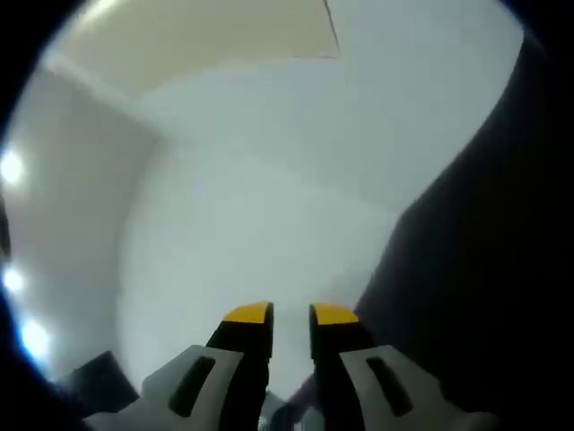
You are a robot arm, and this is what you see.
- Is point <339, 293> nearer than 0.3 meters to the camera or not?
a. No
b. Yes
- a
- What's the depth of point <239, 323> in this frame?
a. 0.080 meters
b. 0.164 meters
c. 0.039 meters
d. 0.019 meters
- a
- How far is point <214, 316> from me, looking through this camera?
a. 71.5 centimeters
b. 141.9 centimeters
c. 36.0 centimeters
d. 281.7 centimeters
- a
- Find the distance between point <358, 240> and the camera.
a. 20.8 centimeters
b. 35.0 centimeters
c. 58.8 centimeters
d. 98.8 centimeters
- c
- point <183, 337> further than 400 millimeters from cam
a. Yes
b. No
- a
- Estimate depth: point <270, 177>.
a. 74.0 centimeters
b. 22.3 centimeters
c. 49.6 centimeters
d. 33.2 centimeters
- a
